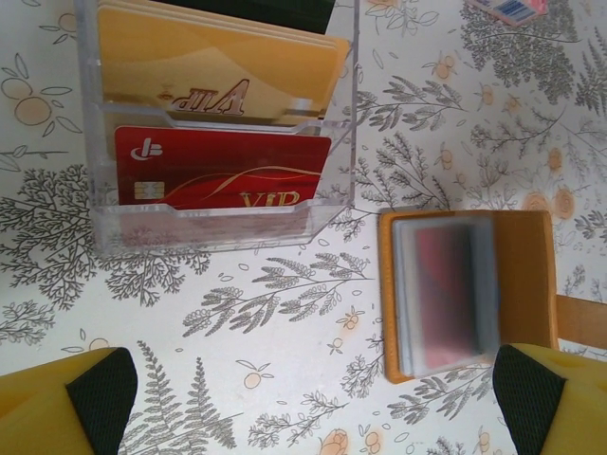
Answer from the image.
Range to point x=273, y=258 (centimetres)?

19.5 centimetres.

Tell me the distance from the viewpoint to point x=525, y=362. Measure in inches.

3.1 inches.

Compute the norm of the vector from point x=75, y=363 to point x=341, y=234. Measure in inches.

6.1 inches.

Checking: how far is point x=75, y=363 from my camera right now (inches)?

3.2 inches.

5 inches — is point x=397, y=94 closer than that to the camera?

No.

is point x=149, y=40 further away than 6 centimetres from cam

Yes.

